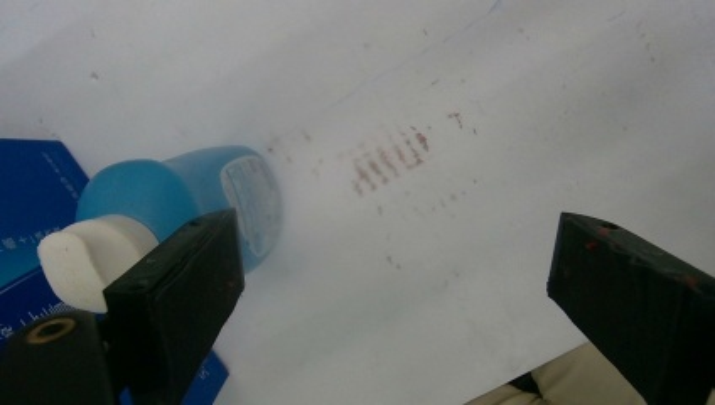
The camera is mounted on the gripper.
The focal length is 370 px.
I need to know: is pixel [560, 130] over 60 cm from the camera?

no

Locate a white cap and estimate the distance from the camera (cm).

[86, 257], 11 cm

At what distance from the camera does the blue bottle at [198, 198] appear?

Estimated at 15 cm.

Along the viewing direction, how far away is pixel [425, 302]?

I'd estimate 33 cm.

